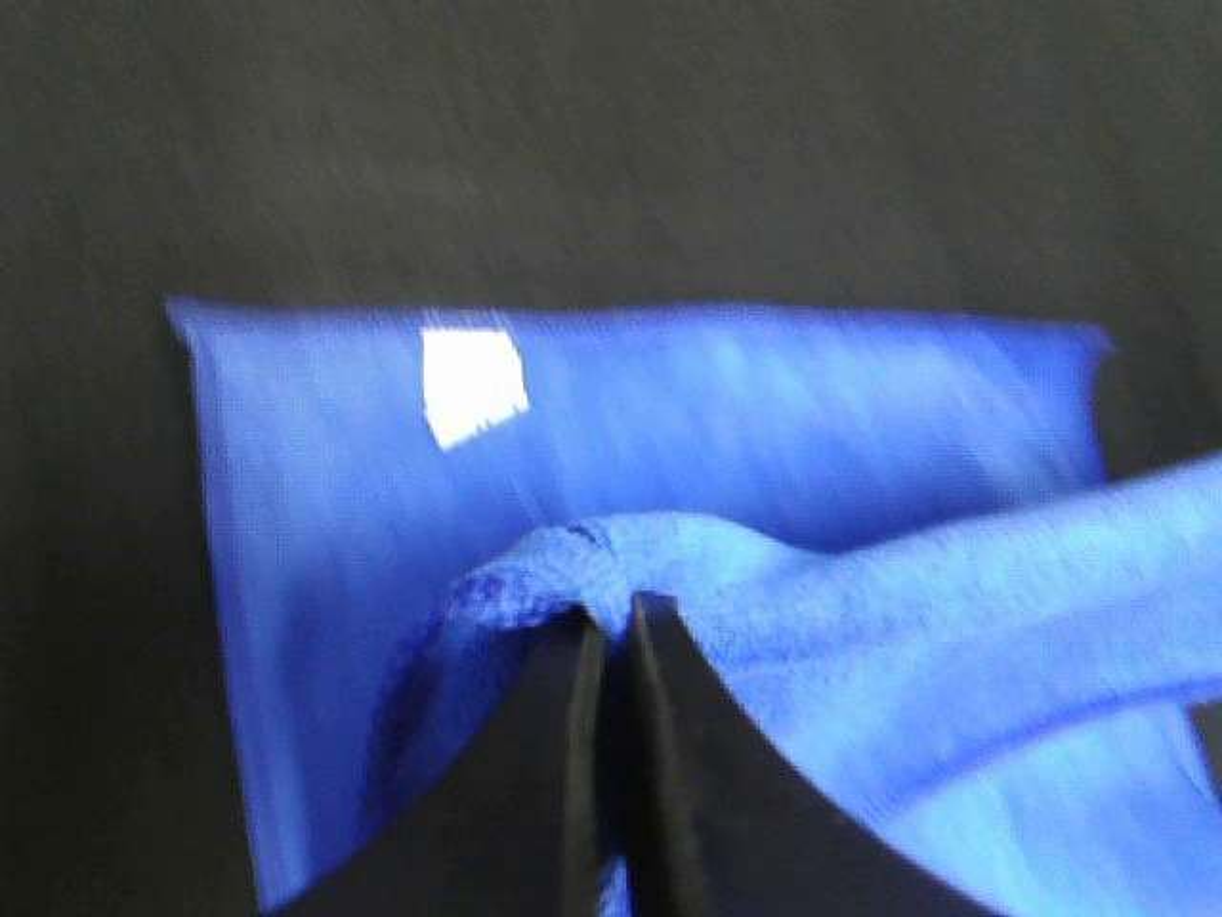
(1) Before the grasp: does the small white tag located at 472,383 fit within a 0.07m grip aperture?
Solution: yes
